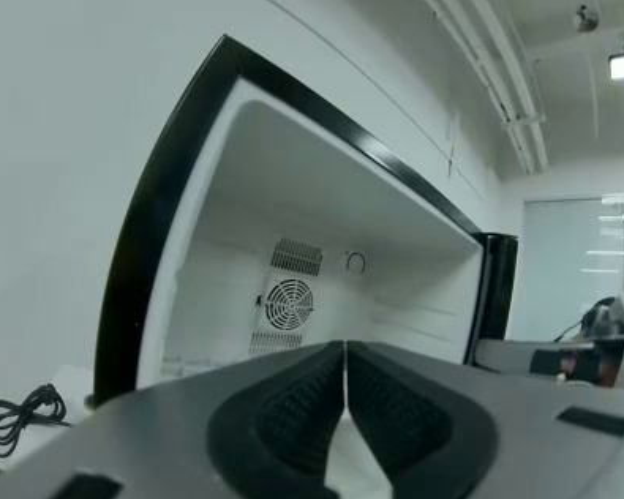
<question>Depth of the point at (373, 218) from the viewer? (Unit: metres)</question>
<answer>Roughly 0.284 m</answer>
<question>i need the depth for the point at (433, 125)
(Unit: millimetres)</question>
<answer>Roughly 1378 mm</answer>
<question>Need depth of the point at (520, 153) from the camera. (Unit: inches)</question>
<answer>Roughly 68.8 in</answer>
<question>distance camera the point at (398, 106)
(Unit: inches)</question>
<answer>Roughly 46.0 in</answer>
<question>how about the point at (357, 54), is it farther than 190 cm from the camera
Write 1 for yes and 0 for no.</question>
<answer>0</answer>
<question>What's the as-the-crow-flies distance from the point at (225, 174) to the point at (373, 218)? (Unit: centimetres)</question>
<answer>Roughly 17.8 cm</answer>
